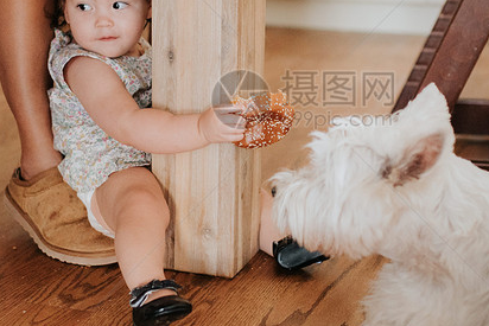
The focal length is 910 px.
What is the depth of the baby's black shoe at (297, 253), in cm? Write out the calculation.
Edges: (272, 244), (328, 258)
Actual size parallel to the image plane ≈ 8.0 cm
Size in pixels = √((328 - 272)² + (258 - 244)²) = 58 px
Depth = focal length · actual size / size in pixels = 910 · 8.0 / 58 = 125.5 cm
